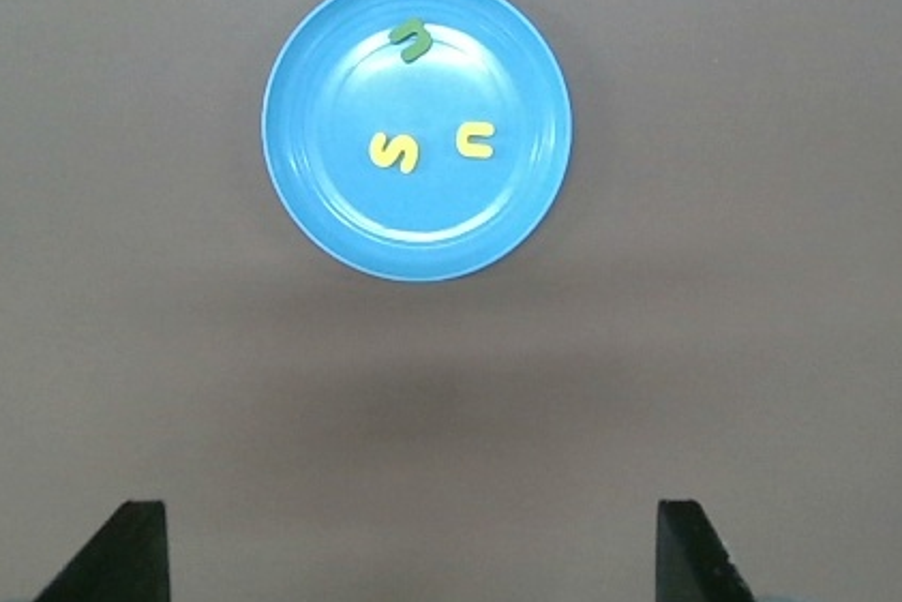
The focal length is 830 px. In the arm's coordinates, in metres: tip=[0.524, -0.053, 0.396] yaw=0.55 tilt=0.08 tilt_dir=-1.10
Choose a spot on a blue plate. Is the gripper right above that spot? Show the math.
Blue plate: at (414, 118)
Where the gripper would land: (455, 196)
Offset right in the picture ≈ -0.026 m
Offset up in the picture ≈ 0.053 m
Picture right, in the arm's axes = (cos(yaw), sin(yaw)) = (cos(0.55), sin(0.55)) = (0.853, 0.523)
Picture up, in the arm's axes = (-sin(yaw), cos(yaw)) = (-0.523, 0.853)
Move = offset right × picture right + offset up × picture up = -0.026 × (0.853, 0.523) + 0.053 × (-0.523, 0.853) = (-0.050, 0.032) m
Goal = tip + move = (0.524, -0.053) + (-0.050, 0.032) = (0.474, -0.021) m
Length of the move = √((-0.050)² + 0.032²) = 0.059 m
Lined up (within 0.02 m)? 0.059 ≥ 0.02, so no
